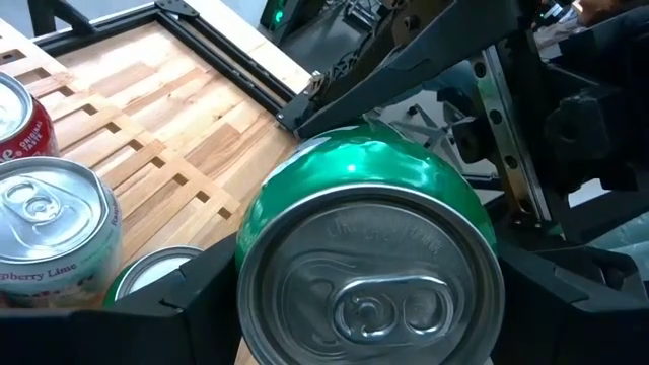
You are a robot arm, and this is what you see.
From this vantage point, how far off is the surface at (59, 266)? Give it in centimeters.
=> Roughly 14.3 cm from the viewpoint.
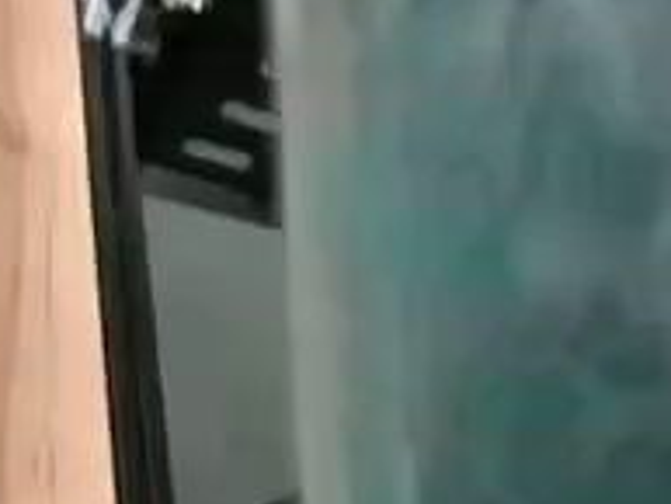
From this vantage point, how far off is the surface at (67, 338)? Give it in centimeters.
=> Roughly 45.6 cm from the viewpoint.
